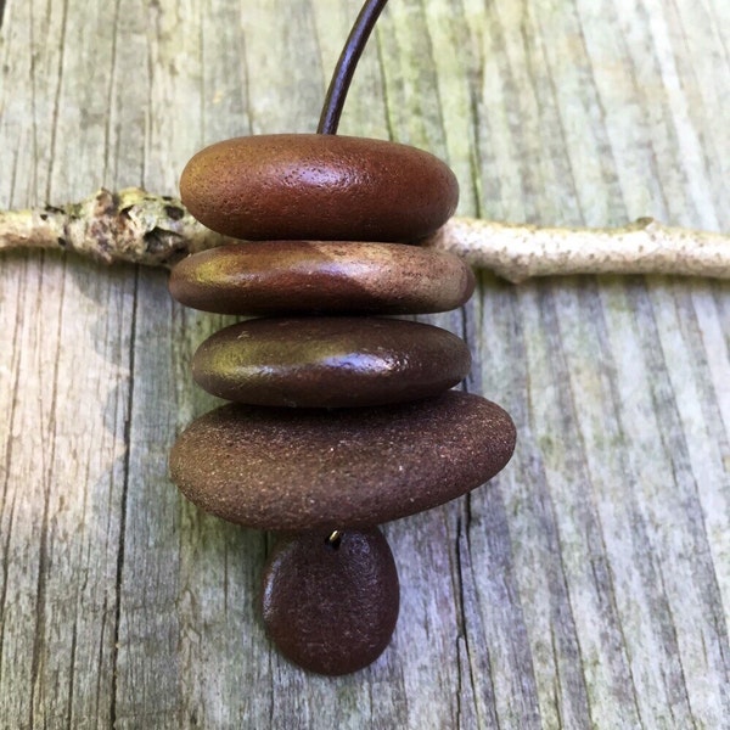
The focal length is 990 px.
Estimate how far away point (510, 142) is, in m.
0.165
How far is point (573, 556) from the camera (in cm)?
14.4
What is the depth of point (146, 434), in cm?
14.0
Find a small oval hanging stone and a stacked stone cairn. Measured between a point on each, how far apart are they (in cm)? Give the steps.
Small oval hanging stone: at (331, 599), depth ≈ 12.9 cm
Stacked stone cairn: at (327, 375), depth ≈ 10.9 cm
Difference across the image ≈ 2.9 cm
Depth difference = 12.9 - 10.9 = 2.0 cm
Distance = √(difference across the image² + depth difference²) = √(2.9² + 2.0²) = 3.5 cm
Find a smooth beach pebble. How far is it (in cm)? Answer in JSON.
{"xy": [338, 461], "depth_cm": 11.2}
